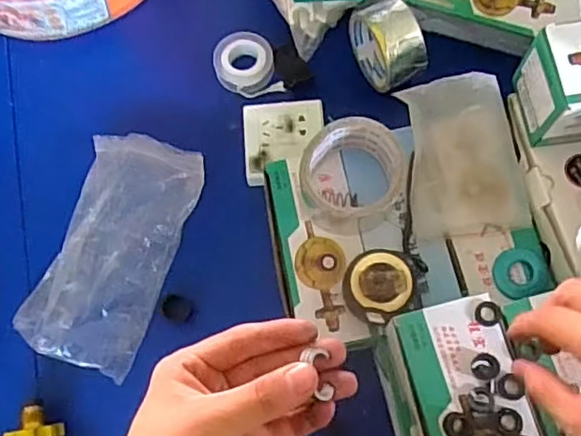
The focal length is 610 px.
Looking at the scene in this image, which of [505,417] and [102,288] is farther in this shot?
[102,288]

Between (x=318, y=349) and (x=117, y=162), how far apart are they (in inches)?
14.93

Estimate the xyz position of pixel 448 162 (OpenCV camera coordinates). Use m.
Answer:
(0.145, -0.051, 0.554)

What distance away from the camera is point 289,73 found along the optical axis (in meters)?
0.689

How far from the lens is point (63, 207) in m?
0.658

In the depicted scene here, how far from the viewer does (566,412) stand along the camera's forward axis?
12.71 inches

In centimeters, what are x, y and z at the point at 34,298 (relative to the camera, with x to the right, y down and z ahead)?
(-25.5, 8.0, 60.5)

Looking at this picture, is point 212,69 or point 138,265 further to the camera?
point 212,69

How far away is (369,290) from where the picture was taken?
489 mm

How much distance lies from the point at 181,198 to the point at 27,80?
0.273 m

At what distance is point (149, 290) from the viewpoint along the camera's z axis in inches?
23.61

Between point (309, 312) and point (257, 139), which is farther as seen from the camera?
point (257, 139)

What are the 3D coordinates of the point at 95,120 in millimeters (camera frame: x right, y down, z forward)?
(-224, -112, 698)

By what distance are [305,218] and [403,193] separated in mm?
94

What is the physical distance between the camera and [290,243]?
551 millimetres

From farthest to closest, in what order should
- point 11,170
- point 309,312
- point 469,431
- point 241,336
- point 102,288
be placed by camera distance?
1. point 11,170
2. point 102,288
3. point 309,312
4. point 469,431
5. point 241,336

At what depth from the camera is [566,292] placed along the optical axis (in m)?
0.344

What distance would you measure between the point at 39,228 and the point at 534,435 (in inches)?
20.26

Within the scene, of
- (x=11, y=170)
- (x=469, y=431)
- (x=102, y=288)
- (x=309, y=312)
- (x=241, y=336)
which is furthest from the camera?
(x=11, y=170)

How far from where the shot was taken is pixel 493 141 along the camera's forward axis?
54.1 cm

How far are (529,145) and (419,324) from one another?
0.199m

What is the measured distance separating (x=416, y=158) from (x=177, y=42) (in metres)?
0.332

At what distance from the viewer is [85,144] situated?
0.684 m
